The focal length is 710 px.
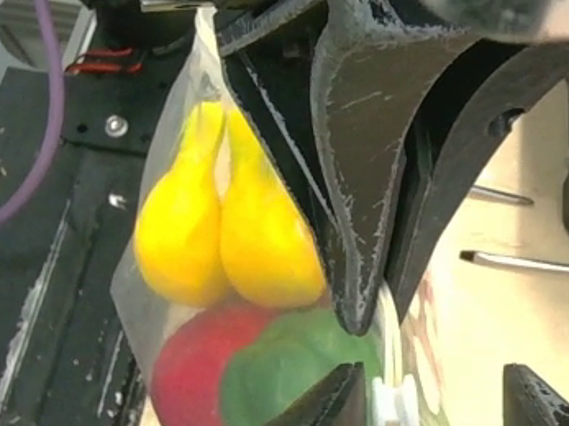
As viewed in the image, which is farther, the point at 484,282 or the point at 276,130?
the point at 484,282

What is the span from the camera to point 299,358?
0.243 meters

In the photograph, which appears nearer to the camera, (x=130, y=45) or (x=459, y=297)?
(x=459, y=297)

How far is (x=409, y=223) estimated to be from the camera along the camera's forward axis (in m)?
0.155

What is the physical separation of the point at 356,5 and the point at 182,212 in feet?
0.633

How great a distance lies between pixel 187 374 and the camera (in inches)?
11.05

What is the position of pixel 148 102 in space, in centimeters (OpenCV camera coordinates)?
(-8.6, -7.3, 49.7)

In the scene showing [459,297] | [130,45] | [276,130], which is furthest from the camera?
[130,45]

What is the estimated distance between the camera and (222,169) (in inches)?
10.71

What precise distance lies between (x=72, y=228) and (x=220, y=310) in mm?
222

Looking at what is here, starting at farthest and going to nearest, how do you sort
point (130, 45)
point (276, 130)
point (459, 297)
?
point (130, 45) → point (459, 297) → point (276, 130)

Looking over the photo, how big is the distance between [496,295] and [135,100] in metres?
0.268

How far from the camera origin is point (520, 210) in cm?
45.8

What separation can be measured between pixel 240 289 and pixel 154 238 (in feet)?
0.124

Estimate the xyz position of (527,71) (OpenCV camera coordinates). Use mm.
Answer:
(42, -25, 118)

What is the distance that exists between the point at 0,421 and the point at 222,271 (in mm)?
223

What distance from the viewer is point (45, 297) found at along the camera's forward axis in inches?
18.06

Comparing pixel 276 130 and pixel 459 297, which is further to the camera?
pixel 459 297

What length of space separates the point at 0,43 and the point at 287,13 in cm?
45.3

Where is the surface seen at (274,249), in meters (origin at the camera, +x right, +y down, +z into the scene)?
(-0.002, 0.013, 0.263)

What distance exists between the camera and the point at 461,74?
0.123m

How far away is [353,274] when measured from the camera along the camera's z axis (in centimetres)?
16.8

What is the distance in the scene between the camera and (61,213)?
0.475 meters
